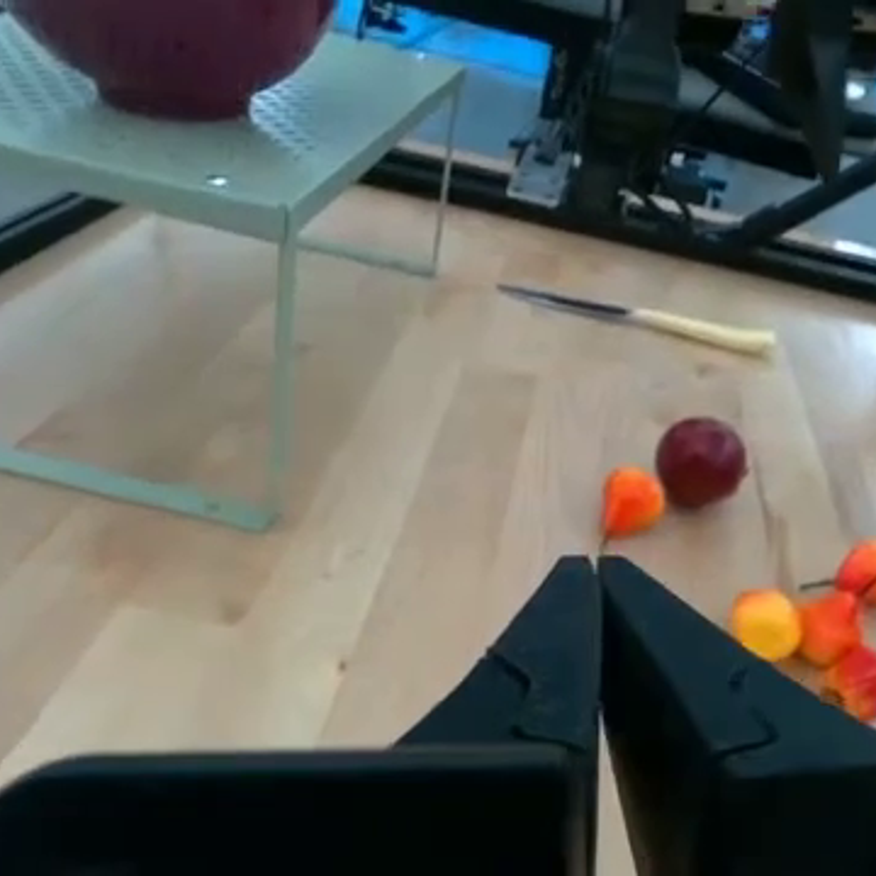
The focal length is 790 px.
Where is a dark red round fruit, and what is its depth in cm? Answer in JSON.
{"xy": [699, 453], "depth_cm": 40.7}
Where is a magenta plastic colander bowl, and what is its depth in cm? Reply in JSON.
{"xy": [181, 62], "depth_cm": 29.9}
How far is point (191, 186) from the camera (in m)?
0.27
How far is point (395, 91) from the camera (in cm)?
44.0
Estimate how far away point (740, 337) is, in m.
0.60
